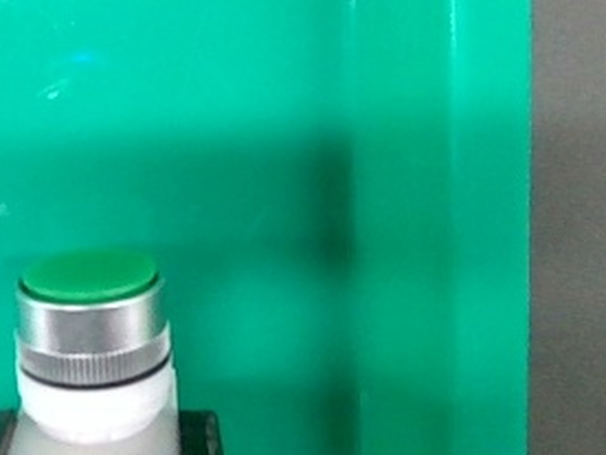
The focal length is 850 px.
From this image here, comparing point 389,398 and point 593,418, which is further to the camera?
point 593,418

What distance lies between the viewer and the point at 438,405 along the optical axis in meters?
0.170

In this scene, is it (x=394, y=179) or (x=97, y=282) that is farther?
(x=394, y=179)

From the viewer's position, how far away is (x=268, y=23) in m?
0.170

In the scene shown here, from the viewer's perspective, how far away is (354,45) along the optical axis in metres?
0.171

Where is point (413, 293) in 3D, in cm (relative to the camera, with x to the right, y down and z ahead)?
(2.0, 1.2, 17.0)

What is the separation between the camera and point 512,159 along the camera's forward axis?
15.7 centimetres

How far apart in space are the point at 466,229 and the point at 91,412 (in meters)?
0.073

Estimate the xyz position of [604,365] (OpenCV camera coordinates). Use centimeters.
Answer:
(6.6, 3.1, 20.6)

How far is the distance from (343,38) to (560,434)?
0.104 meters

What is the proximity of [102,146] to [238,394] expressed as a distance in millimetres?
61

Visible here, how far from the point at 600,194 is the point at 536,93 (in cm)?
2.7

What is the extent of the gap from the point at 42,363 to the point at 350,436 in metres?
0.080

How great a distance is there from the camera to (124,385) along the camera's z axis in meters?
0.141

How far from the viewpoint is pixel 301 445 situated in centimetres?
19.2

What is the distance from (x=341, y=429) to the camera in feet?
0.633

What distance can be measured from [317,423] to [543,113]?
0.082m

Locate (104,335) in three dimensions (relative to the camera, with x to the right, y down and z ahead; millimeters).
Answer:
(-32, 18, 137)

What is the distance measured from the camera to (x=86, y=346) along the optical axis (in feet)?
0.448

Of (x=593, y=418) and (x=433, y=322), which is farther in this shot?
(x=593, y=418)

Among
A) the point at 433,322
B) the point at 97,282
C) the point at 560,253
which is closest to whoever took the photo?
the point at 97,282

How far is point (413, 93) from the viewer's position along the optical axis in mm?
160

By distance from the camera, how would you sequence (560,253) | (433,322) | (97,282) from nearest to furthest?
(97,282) < (433,322) < (560,253)
